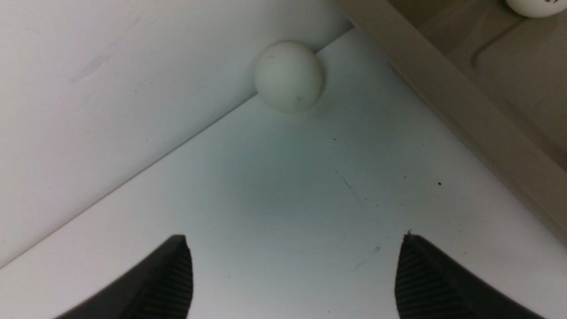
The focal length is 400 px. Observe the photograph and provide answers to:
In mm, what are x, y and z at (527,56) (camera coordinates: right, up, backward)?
(148, 66, -245)

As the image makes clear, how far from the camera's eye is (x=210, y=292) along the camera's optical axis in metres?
0.231

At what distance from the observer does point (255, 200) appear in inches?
9.61

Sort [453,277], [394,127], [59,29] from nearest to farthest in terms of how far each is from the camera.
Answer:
[453,277] → [59,29] → [394,127]

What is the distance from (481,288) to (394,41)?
112 mm

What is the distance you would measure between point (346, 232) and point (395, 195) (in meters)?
0.035

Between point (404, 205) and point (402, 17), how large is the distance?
0.344 ft

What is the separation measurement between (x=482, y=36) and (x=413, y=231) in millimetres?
135

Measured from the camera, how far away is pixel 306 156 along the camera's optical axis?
247mm

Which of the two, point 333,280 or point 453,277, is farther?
point 333,280

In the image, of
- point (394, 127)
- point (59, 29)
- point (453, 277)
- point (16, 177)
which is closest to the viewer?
point (453, 277)

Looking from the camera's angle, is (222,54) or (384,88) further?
(384,88)

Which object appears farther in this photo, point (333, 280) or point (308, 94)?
point (308, 94)

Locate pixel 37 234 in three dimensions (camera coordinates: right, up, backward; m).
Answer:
(-0.157, -0.044, -0.255)

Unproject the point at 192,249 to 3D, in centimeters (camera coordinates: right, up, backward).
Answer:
(-5.6, -5.1, -24.2)

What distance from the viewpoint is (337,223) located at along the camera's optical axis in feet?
0.753

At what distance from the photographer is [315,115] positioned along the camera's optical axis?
255mm

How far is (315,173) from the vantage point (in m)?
0.242

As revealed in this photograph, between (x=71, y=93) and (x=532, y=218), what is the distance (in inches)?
9.37

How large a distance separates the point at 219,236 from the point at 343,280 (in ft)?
0.255

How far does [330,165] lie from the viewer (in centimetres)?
24.2

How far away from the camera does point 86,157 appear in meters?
0.226

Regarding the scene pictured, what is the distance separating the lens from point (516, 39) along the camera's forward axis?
0.250 metres
